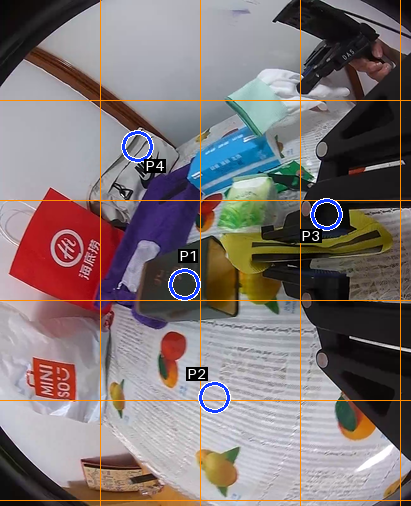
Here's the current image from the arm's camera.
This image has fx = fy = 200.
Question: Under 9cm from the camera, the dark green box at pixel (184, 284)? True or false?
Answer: False.

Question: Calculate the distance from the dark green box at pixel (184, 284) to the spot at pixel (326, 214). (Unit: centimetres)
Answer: ~15.6cm

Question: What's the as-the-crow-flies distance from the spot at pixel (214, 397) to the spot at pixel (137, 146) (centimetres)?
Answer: ~66.2cm

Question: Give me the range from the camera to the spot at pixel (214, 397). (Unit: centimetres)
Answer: 18.0cm.

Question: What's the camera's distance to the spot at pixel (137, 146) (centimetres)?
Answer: 51.1cm from the camera.

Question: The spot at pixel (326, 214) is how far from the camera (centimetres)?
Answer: Estimated at 7.1cm.

